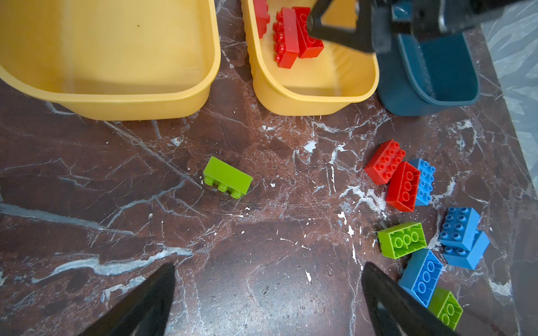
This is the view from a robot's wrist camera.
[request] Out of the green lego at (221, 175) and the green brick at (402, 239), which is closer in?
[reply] The green lego.
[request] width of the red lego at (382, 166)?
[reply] 3.7 centimetres.
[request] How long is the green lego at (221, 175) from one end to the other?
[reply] 4.8 centimetres.
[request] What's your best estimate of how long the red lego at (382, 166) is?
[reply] 7.0 centimetres.
